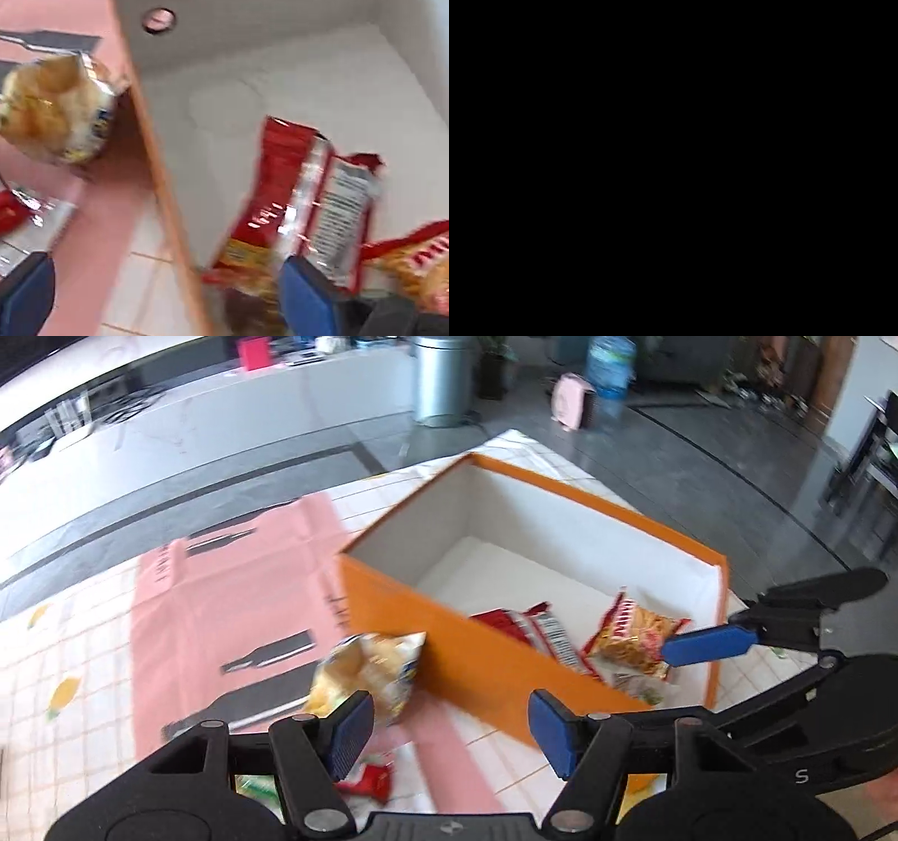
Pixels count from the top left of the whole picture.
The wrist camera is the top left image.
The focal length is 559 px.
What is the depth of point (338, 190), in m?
0.327
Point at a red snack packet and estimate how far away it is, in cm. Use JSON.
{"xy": [289, 206], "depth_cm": 33.0}
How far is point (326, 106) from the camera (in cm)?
39.6
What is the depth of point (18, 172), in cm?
38.7
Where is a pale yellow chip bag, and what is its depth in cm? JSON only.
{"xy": [59, 110], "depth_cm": 35.0}
